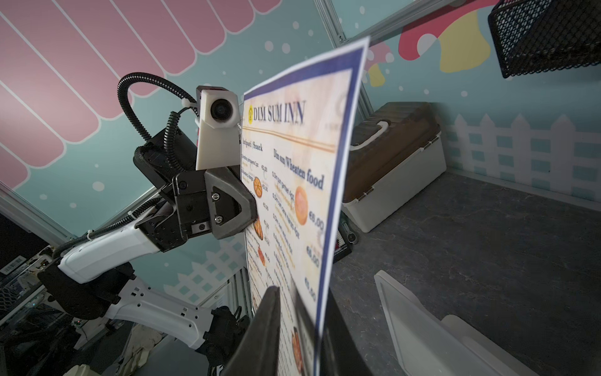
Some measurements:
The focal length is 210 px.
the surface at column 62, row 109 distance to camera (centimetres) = 53.8
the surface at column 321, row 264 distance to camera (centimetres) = 6.8
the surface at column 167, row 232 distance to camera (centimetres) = 30.1
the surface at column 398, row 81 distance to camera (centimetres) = 63.8
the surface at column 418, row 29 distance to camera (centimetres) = 50.2
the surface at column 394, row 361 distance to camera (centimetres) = 38.1
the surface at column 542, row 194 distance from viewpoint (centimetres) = 45.1
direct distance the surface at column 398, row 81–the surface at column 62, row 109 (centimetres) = 92.4
